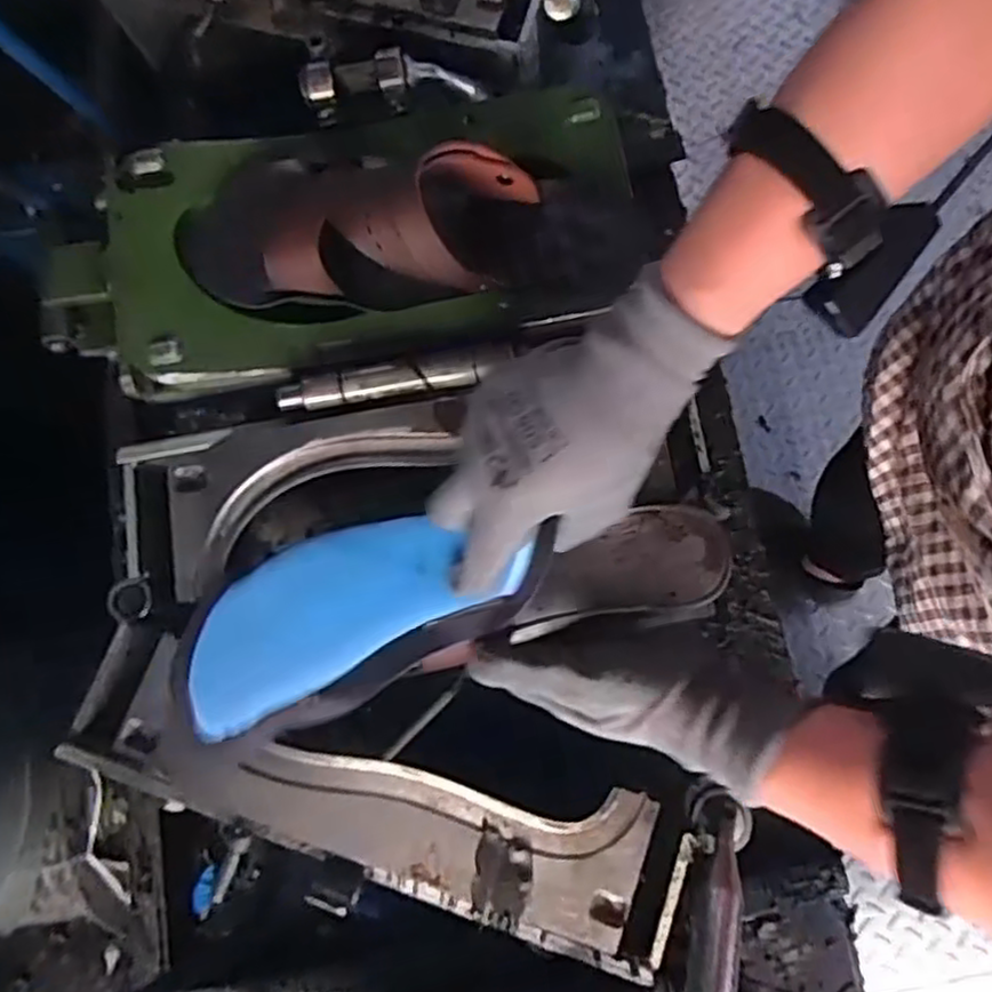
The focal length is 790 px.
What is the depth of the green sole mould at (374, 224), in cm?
49.9
